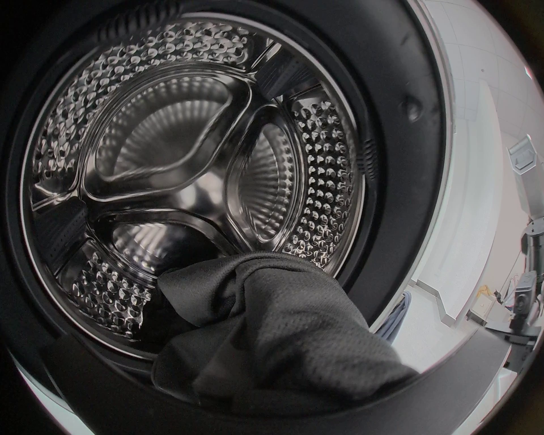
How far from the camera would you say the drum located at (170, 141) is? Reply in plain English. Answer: I'd say 206 mm.
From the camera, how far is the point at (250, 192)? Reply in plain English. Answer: I'd estimate 308 mm.
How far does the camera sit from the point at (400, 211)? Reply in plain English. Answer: Depth: 107 mm.
